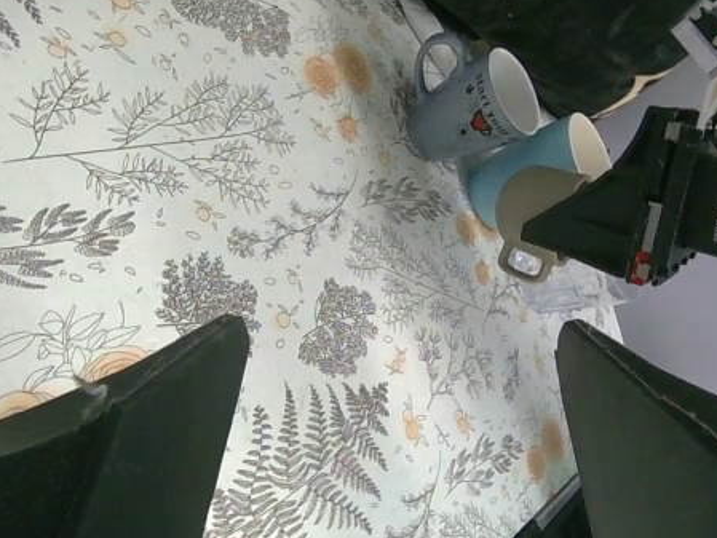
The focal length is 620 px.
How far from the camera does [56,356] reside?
0.858 ft

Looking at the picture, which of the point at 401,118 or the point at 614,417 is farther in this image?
the point at 401,118

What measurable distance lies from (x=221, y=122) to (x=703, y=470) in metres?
0.325

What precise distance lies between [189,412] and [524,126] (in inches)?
15.58

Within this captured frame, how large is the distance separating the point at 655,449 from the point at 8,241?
0.254 m

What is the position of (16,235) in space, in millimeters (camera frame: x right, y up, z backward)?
(-138, 14, -262)

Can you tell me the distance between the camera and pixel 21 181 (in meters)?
0.268

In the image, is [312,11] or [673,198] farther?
[312,11]

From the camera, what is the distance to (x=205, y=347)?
126 mm

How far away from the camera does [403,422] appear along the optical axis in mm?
402

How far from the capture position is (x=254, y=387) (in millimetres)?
328

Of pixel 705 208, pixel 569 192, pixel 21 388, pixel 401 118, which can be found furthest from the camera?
pixel 401 118

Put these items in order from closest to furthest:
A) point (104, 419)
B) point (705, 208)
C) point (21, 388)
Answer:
point (104, 419), point (21, 388), point (705, 208)

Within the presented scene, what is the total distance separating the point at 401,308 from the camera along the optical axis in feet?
1.409

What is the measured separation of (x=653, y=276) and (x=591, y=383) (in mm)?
246

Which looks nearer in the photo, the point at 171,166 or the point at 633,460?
the point at 633,460

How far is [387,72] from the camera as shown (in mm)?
490

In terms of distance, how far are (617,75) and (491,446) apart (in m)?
0.371

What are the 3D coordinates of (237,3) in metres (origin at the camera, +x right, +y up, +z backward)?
(-0.075, 0.164, -0.386)

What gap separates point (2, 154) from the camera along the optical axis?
10.45 inches

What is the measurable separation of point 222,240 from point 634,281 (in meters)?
0.231

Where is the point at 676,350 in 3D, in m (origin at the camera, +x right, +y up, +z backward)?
(0.402, -0.104, -0.756)

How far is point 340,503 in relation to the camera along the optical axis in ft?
1.146
